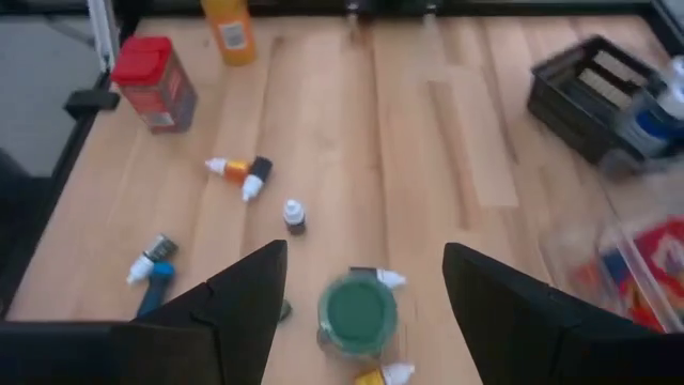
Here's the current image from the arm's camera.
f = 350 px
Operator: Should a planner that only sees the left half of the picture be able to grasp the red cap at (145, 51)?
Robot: yes
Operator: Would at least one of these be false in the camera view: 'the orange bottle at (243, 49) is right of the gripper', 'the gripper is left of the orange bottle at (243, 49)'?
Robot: yes
